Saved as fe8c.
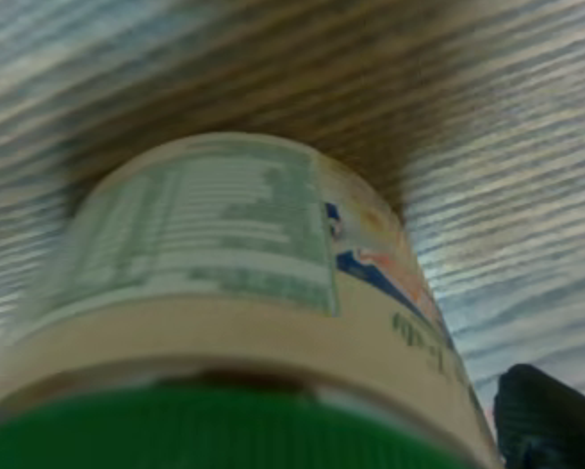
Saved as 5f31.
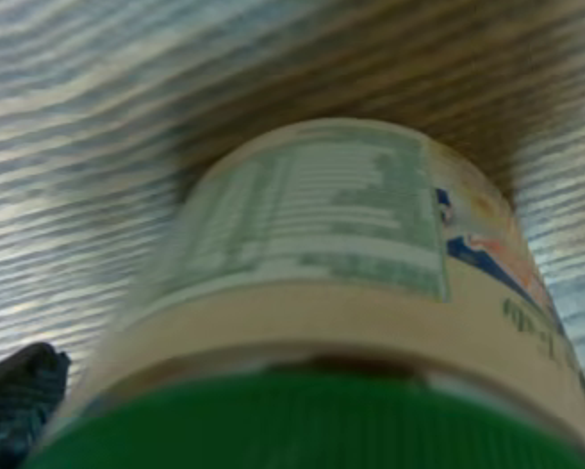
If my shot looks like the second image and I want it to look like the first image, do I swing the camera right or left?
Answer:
right
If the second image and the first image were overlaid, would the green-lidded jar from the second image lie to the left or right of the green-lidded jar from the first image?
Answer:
right
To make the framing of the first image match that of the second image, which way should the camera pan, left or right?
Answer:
left
